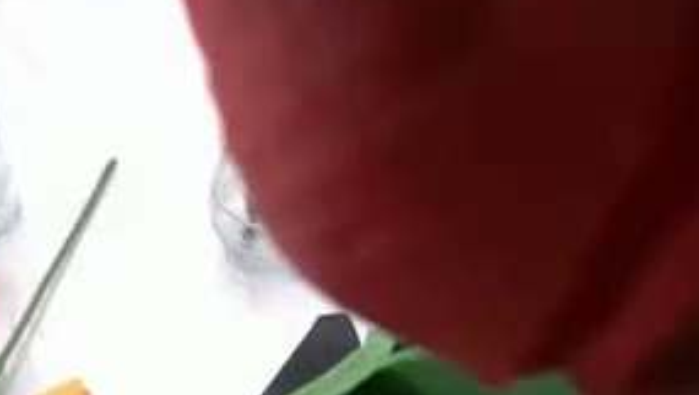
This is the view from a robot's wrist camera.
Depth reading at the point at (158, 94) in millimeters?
~610 millimeters.
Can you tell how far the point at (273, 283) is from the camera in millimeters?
~508 millimeters.
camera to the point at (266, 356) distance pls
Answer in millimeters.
~471 millimeters.
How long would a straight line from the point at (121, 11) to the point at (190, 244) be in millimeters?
~262 millimeters.
